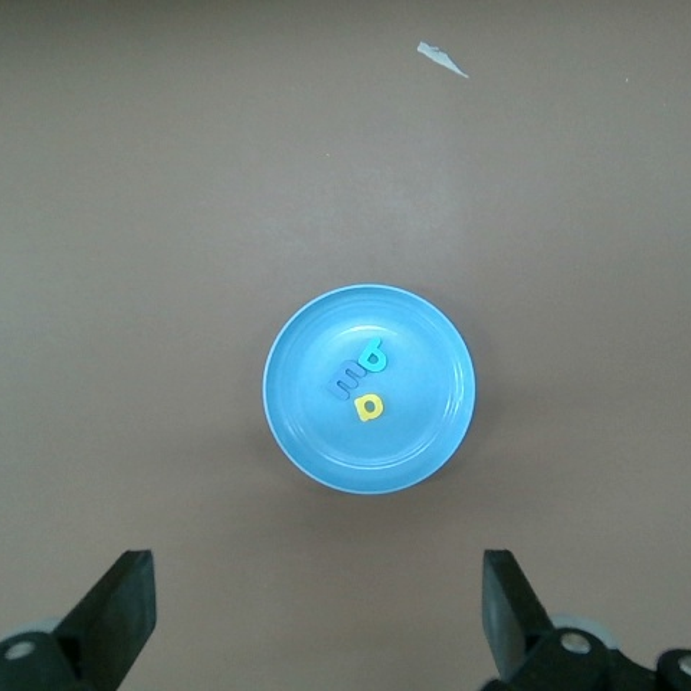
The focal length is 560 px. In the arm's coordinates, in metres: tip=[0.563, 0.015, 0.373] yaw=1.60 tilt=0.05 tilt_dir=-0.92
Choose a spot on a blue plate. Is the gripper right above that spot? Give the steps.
Blue plate: pixel (369, 387)
Spot straight below the gripper: (360, 371)
Offset right in the picture ≈ 0.009 m
Offset up in the picture ≈ -0.016 m
Picture right, in the arm's axes = (cos(yaw), sin(yaw)) = (cos(1.60), sin(1.60)) = (-0.029, 1.000)
Picture up, in the arm's axes = (-sin(yaw), cos(yaw)) = (-1.000, -0.029)
Move = offset right × picture right + offset up × picture up = 0.009 × (-0.029, 1.000) + (-0.016) × (-1.000, -0.029) = (0.016, 0.009) m
Target = tip + move = (0.563, 0.015) + (0.016, 0.009) = (0.579, 0.024) m
Length of the move = √(0.016² + 0.009²) = 0.018 m
Lined up (within 0.02 m)? 0.018 < 0.02, so yes
